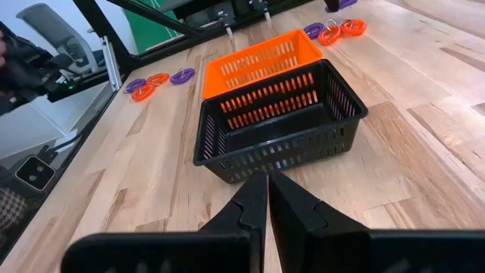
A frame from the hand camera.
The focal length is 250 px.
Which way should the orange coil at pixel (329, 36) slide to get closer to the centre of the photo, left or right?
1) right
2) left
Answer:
2)
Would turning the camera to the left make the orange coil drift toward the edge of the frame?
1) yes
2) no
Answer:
1)
